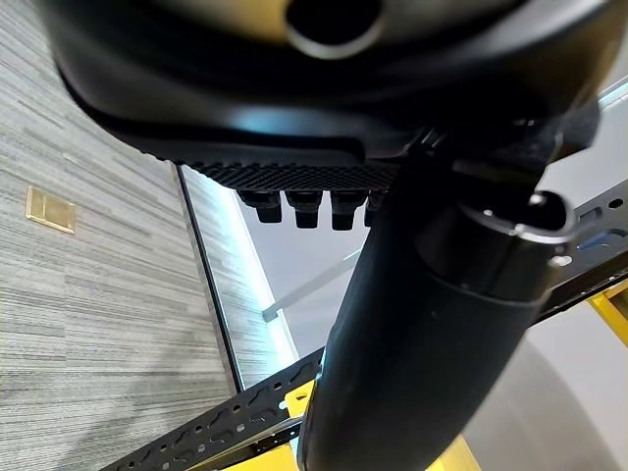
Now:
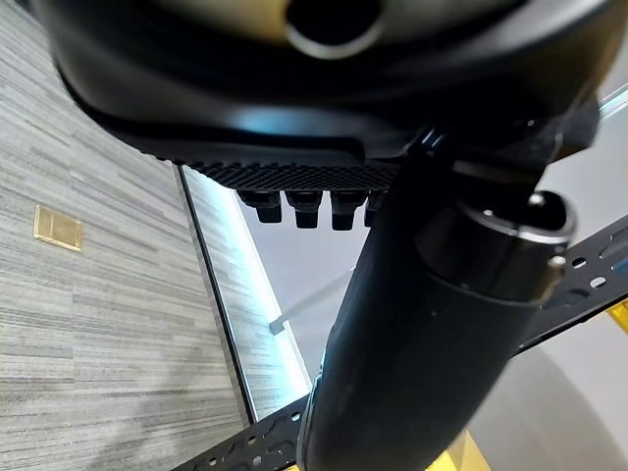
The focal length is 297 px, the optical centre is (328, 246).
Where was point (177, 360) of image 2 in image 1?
[169, 343]
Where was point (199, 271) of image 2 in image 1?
[193, 257]
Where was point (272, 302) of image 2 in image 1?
[265, 290]
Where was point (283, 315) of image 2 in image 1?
[276, 303]
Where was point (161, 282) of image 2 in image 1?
[154, 266]
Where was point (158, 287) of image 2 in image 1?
[151, 272]
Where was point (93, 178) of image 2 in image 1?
[86, 160]
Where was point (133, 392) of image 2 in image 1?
[125, 372]
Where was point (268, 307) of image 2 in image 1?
[261, 295]
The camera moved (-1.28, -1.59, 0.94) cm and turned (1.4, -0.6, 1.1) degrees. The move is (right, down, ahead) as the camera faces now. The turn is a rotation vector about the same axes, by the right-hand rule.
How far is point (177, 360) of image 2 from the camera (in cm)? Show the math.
Same point in image 1: (169, 343)
Lens distortion: small
With the camera's turn undone = (169, 343) rotated by (-1.4, 0.6, -1.1) degrees = (174, 354)
Disparity in y = 354 - 360 = -6 px, too small to triangulate
Estimated depth ≈ 85.7 cm
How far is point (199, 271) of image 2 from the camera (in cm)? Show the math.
Same point in image 1: (193, 257)
Lens distortion: small
With the camera's turn undone = (193, 257) rotated by (-1.4, 0.6, -1.1) degrees = (197, 267)
Disparity in y = 267 - 271 = -4 px, too small to triangulate
Estimated depth ≈ 122.8 cm
